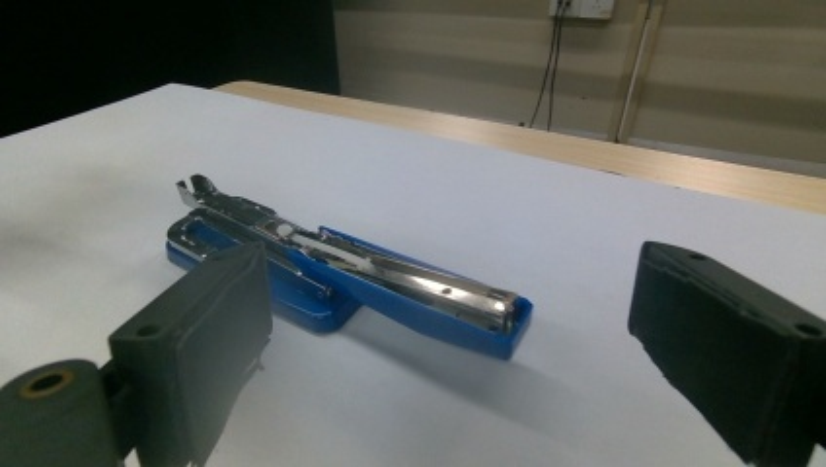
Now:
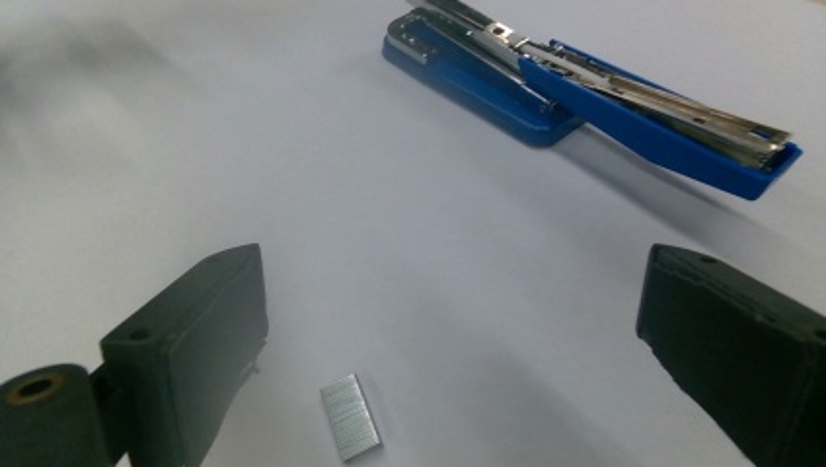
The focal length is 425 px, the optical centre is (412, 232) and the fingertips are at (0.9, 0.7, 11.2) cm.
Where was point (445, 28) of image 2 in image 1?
[222, 227]
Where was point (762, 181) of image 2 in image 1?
[507, 343]
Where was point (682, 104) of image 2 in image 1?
[432, 276]
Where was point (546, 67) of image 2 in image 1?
[313, 256]
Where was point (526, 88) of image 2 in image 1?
[304, 277]
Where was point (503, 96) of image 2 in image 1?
[285, 287]
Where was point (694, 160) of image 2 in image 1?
[453, 329]
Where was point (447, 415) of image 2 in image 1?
out of view
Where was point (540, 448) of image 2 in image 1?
out of view
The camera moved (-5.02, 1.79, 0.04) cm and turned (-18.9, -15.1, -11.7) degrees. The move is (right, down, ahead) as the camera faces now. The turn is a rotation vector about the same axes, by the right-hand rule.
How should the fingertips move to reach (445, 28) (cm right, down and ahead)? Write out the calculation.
In image 1: (222, 227)
Lens distortion: small
With the camera's turn undone = (222, 227) rotated by (18.9, 15.1, 11.7) degrees = (356, 59)
Disparity in x = 356 − 445 = -89 px
Pixels from centre = 356 − 412 = -56 px
Depth = (focal length × move right − pixels from centre × move ahead) ÷ disparity = (425 × (-5.02) − (-56) × 0.04) ÷ (-89) = (-2133.5 − (-2.24)) ÷ (-89) = -2131.26 ÷ (-89) = 23.9 cm
Right of the camera = (x − centre x) × depth ÷ focal length = (445 − 412) × 23.9 ÷ 425 = 1.9 cm
Down from the camera = (y − centre y) × depth ÷ focal length = (28 − 232) × 23.9 ÷ 425 = -11.5 cm
From the fingertips = (right, down, depth) − fingertips = (1.9, -11.5, 23.9) − (0.9, 0.7, 11.2) = (1.0, -12.2, 12.7) cm
If I closed now, would that point be between the fingertips? no
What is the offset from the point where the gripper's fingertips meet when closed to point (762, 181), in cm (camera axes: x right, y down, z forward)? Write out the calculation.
In image 1: (507, 343)
Lens distortion: small
With the camera's turn undone = (507, 343) rotated by (18.9, 15.1, 11.7) degrees = (616, 234)
Disparity in x = 616 − 762 = -146 px
Pixels from centre = 616 − 412 = 204 px
Depth = (focal length × move right − pixels from centre × move ahead) ÷ disparity = (425 × (-5.02) − 204 × 0.04) ÷ (-146) = (-2133.5 − 8.16) ÷ (-146) = -2141.66 ÷ (-146) = 14.7 cm
Right of the camera ≈ 12.3 cm
Down from the camera ≈ -1.8 cm
From the fingertips = (right, down, depth) − fingertips = (12.3, -1.8, 14.7) − (0.9, 0.7, 11.2) = (11.4, -2.5, 3.5) cm
If I closed now, would that point be between the fingertips? no
